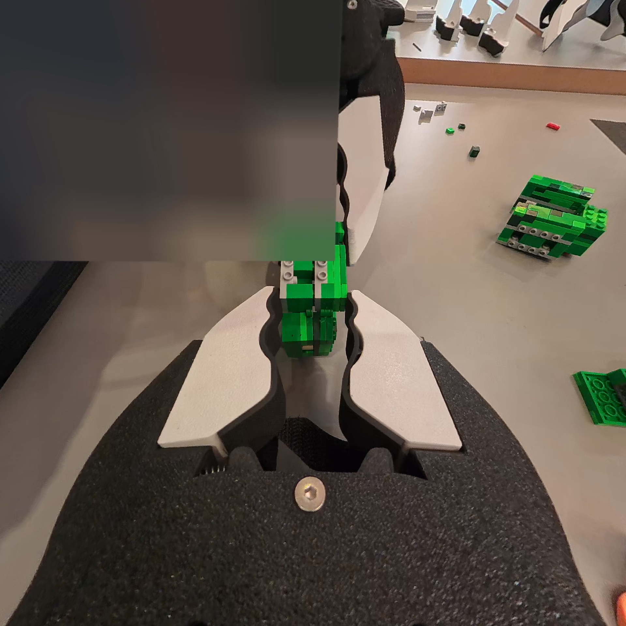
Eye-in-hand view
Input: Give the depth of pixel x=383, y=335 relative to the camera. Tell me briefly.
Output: Approximately 3.8 inches.
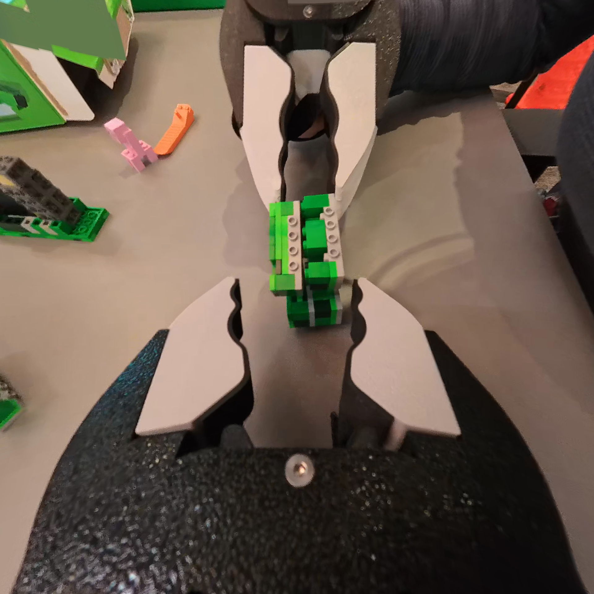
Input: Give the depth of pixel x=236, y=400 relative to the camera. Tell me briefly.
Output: Approximately 2.7 inches.
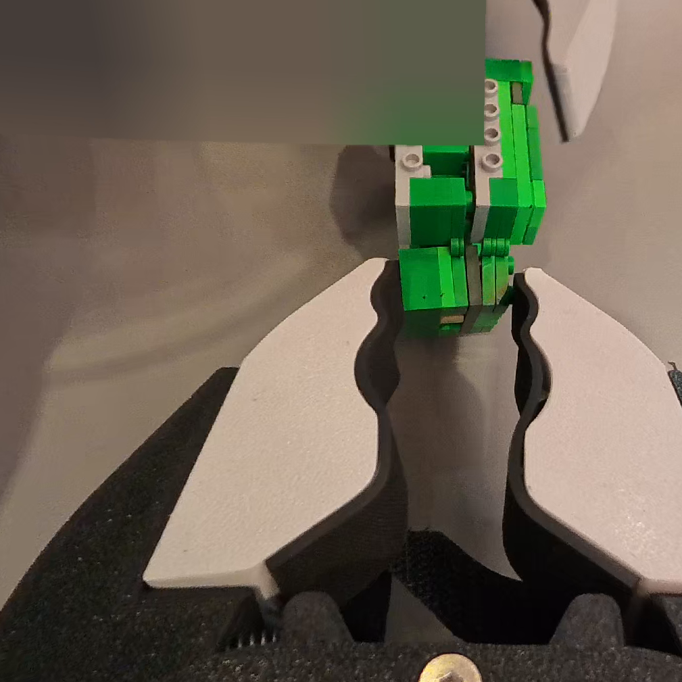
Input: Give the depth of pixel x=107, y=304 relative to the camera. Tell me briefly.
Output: Approximately 7.9 inches.
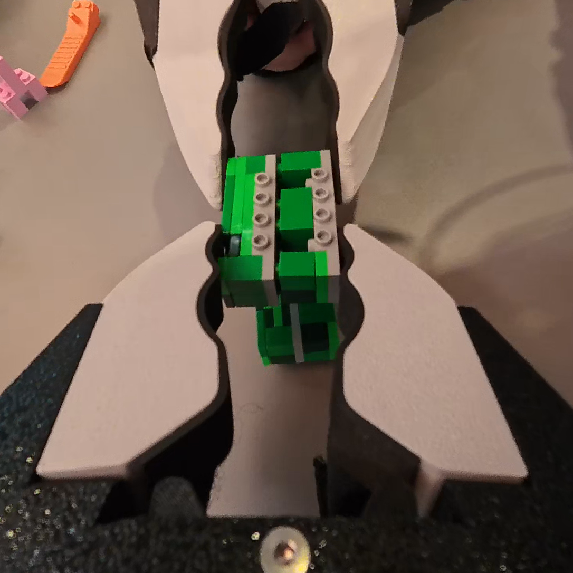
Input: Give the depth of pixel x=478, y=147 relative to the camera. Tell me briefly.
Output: Approximately 8.1 inches.
